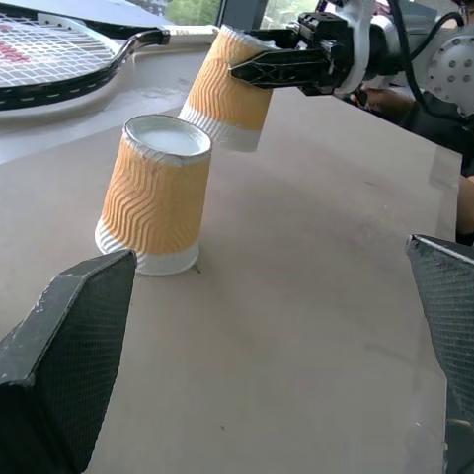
length estimate for the cup at (155, 193) (m) ... 0.10
the cup at (155, 193) distance from viewpoint (m) ... 0.22
the cup at (155, 193) width across (m) ... 0.06
